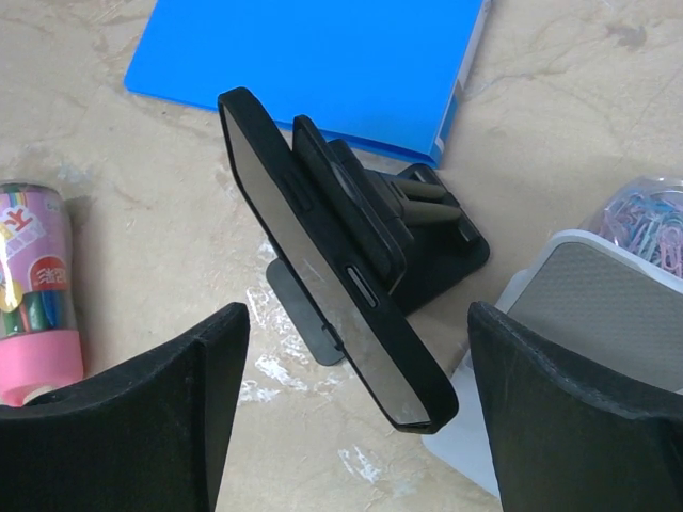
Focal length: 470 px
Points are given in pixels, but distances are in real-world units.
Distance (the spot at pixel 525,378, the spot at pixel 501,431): 1 inch
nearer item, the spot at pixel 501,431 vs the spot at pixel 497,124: The spot at pixel 501,431
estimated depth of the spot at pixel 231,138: 8 inches
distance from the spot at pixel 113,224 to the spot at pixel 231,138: 6 inches
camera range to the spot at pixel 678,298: 5 inches
